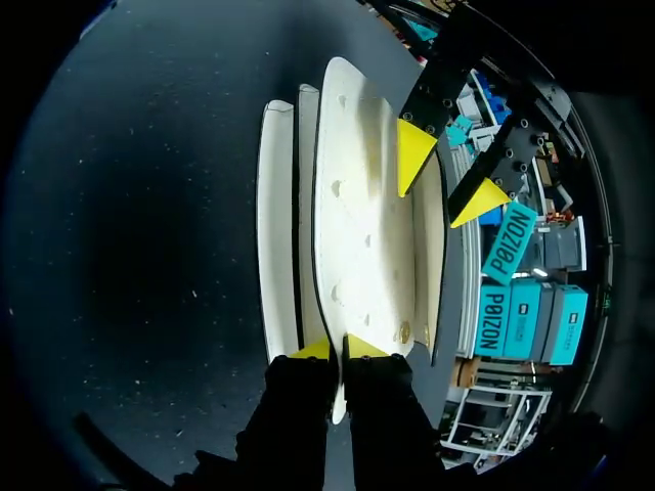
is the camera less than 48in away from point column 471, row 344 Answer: Yes
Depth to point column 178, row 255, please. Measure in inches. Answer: 3.3
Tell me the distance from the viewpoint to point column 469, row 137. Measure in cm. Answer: 209.3
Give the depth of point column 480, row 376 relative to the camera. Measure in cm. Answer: 187.4
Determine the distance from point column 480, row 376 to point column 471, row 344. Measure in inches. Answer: 73.0
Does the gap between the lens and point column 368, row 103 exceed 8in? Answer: No
